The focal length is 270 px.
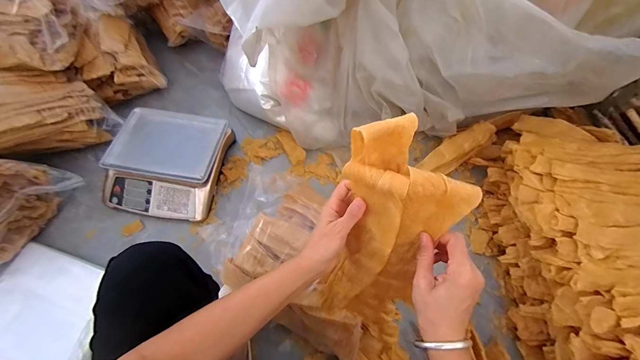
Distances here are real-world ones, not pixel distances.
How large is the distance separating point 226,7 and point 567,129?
100.9 cm

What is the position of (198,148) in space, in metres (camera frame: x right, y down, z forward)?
(-0.391, -0.103, 0.879)

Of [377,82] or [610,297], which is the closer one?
[610,297]

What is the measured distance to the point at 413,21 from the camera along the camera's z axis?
0.792 m

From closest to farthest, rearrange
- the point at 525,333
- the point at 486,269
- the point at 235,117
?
the point at 525,333, the point at 486,269, the point at 235,117

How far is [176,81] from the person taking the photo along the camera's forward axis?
1.085 m

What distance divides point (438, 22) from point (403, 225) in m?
0.691

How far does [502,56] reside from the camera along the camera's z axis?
2.251 ft

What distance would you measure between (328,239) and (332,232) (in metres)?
0.010

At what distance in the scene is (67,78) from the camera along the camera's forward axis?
2.880 feet

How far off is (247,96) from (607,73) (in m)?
0.908

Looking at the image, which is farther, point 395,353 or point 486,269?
point 486,269

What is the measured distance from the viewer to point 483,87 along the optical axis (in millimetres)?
768

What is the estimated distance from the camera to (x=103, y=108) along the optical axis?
0.920 m

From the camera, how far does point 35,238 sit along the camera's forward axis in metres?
0.791

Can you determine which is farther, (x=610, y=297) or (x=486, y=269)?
(x=486, y=269)

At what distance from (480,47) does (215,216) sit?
0.904m

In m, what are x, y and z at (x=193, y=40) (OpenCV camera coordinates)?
(-0.523, -0.576, 1.130)

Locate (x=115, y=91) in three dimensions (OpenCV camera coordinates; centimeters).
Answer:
(-72.1, -31.2, 96.0)

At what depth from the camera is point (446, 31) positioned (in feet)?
2.440

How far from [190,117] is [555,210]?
1.049 m

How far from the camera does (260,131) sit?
1054 millimetres

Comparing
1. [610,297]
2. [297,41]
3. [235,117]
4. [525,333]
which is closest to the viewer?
[610,297]
